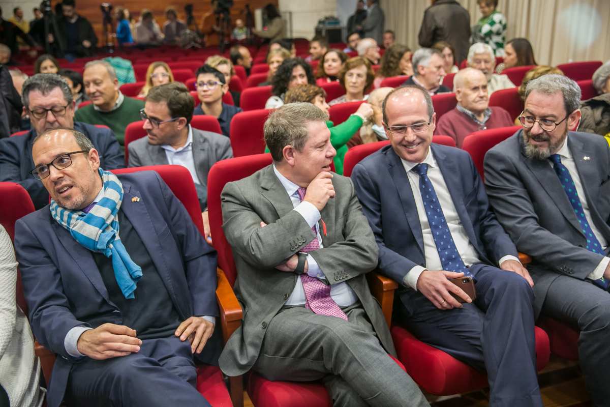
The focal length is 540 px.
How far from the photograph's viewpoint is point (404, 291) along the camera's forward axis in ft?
6.40

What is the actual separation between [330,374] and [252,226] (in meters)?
0.52

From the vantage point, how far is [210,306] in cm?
182

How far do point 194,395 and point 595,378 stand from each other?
1275 millimetres

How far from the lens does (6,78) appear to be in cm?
383

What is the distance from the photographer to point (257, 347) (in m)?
1.68

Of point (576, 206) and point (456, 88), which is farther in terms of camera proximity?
point (456, 88)

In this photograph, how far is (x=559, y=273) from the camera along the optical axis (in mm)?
1990

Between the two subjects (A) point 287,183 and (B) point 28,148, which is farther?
(B) point 28,148

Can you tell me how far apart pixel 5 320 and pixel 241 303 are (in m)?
0.71

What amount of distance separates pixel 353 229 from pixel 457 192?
484mm

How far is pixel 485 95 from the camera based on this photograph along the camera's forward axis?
125 inches

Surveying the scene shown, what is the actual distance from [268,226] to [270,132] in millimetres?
339

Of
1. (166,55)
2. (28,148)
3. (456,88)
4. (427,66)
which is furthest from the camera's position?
(166,55)

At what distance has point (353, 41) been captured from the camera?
886 centimetres

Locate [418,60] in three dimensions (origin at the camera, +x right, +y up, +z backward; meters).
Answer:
(0.90, 1.14, -4.31)

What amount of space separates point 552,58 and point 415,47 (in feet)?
12.0

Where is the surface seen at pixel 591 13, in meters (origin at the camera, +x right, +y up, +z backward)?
(3.42, 2.26, -6.45)

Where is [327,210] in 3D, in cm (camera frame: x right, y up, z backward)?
(8, -3, -189)

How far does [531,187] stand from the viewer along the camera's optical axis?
212cm

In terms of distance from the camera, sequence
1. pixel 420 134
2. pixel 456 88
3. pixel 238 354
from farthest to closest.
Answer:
pixel 456 88
pixel 420 134
pixel 238 354

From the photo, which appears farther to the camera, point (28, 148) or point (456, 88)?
point (456, 88)

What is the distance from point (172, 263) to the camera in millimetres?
1832
